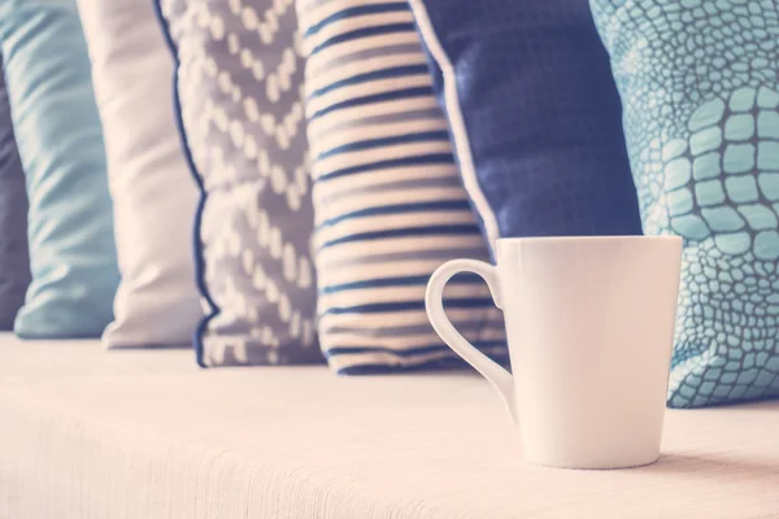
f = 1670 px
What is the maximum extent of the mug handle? About 0.084 m
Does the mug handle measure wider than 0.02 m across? Yes
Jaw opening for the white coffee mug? About 0.093 m
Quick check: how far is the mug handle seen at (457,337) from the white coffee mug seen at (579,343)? About 0.069 m
